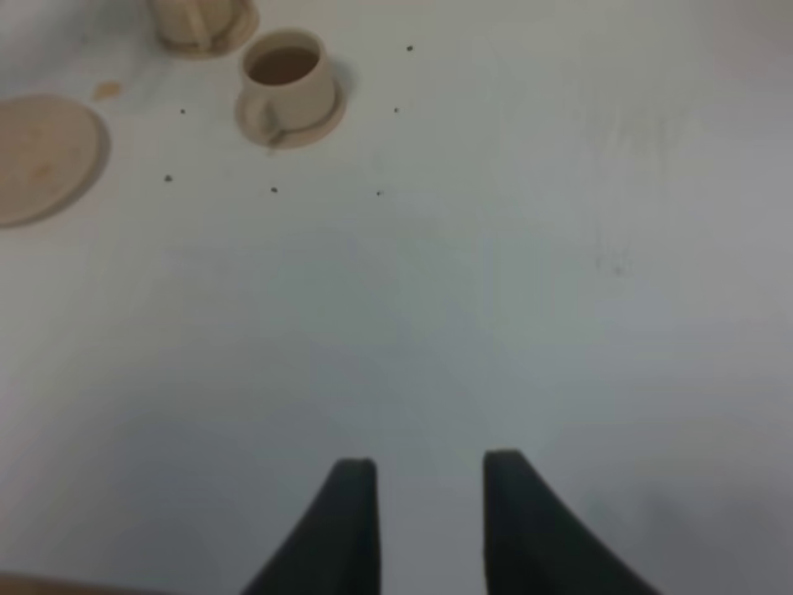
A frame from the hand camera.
Determine the left-right offset of the round lid from the fingertips. Measure in cm. Answer in a sentence. -> The lateral move that lines the hand up with the round lid is 20.9 centimeters left.
How far ahead of your fingertips is the round lid, counting only the way the gripper faces? Measure in cm. Answer in a sentence. -> The remaining forward travel before the fingers are even with the round lid is 38.8 centimeters.
